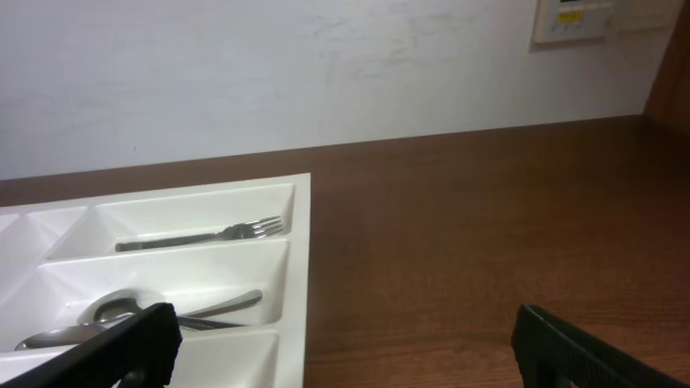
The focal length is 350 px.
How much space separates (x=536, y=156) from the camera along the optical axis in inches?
20.80

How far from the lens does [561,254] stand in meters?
0.345

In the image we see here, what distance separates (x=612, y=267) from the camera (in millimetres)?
326

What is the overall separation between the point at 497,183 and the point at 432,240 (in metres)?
0.158

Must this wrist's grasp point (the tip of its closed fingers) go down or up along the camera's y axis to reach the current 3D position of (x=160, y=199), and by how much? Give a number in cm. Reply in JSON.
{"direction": "up", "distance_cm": 2.6}

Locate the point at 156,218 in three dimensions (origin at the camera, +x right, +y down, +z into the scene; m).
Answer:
(-0.225, 0.031, 0.424)

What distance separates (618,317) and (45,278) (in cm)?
51.0

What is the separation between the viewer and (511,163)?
51.8 cm

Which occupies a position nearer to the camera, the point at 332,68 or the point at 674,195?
the point at 674,195

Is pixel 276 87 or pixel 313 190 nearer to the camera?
pixel 313 190

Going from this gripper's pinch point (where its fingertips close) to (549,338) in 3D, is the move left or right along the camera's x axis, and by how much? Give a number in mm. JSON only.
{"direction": "right", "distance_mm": 47}

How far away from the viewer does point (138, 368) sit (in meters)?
0.079

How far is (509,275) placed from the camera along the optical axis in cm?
32.9

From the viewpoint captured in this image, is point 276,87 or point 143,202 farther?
point 276,87

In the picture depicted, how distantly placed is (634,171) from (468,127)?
25.0 centimetres

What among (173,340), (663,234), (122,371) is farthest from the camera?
(663,234)

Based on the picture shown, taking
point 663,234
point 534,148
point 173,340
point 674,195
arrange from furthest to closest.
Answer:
point 534,148 > point 674,195 > point 663,234 > point 173,340

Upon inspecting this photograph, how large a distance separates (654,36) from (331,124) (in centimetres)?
55.2

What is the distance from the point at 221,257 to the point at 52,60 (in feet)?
1.543

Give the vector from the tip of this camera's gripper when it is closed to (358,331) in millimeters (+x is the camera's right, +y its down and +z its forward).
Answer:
(14, 81, 196)

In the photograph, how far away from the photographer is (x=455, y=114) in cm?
61.9

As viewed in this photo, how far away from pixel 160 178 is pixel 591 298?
0.597m

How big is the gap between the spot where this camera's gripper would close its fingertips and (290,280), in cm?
19.6

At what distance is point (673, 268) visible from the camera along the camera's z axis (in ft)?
1.044

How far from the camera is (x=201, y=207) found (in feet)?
1.378

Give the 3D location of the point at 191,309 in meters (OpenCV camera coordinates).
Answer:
(-0.140, 0.109, 0.324)

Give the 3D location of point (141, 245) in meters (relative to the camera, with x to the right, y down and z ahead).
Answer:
(-0.235, 0.062, 0.408)
